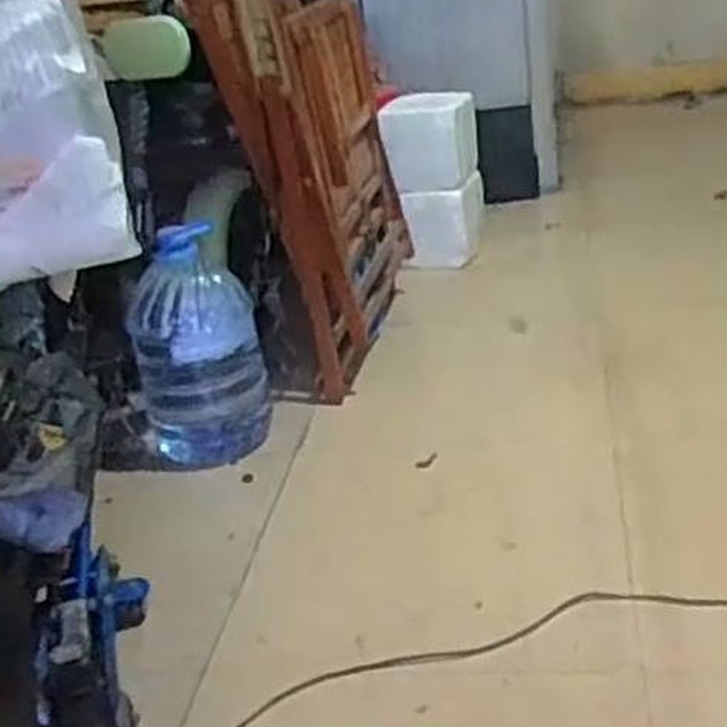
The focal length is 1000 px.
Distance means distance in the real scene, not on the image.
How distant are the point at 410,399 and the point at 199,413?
1.445 ft

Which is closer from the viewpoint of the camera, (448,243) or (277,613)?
(277,613)

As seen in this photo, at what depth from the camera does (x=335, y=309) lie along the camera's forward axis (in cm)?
207.3

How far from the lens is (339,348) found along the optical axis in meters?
2.105

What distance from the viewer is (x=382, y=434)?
193.9 centimetres

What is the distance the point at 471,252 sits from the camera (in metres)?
2.715

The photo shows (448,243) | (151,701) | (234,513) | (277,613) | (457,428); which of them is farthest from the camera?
(448,243)

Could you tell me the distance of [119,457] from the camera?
2.078 metres

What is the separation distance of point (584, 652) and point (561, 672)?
45 millimetres

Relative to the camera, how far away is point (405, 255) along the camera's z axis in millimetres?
2595

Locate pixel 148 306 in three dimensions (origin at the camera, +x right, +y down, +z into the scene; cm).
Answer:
(-39.0, -10.4, 183.5)

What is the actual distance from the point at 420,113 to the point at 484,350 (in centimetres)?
64.8

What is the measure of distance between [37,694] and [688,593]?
0.882 metres

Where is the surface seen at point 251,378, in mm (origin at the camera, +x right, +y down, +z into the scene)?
(-215, 28, 1923)

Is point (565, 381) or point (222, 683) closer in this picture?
point (222, 683)

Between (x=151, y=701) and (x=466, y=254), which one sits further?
(x=466, y=254)

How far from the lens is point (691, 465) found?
1.696 meters

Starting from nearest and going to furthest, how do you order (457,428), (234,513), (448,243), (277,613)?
(277,613)
(234,513)
(457,428)
(448,243)

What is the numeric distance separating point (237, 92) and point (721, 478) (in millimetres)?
1098

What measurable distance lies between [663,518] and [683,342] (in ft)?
2.113

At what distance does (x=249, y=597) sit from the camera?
4.994ft

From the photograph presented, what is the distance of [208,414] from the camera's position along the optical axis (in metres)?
1.927

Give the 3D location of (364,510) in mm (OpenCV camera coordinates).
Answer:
(1, 250, 1698)
